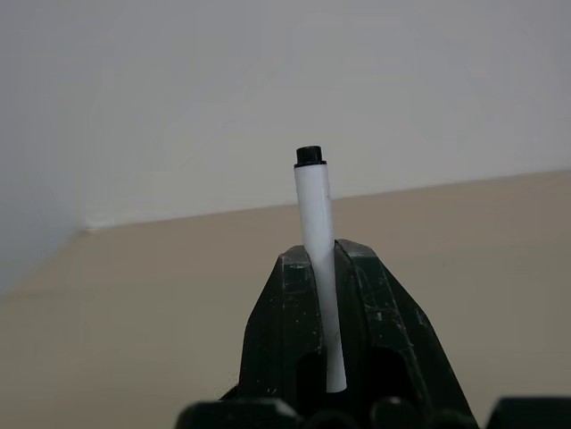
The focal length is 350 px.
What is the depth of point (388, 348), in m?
0.060
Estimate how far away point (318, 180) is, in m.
0.093
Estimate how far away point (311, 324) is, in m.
0.064
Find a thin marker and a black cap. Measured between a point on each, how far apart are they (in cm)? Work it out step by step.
Thin marker: pixel (312, 182), depth ≈ 9.3 cm
Black cap: pixel (310, 154), depth ≈ 9.4 cm
Offset in the image plane ≈ 0.8 cm
Depth offset = 9.4 - 9.3 = 0.1 cm
Straight-line distance = √(offset in the image plane² + depth offset²) = √(0.8² + 0.1²) = 0.8 cm
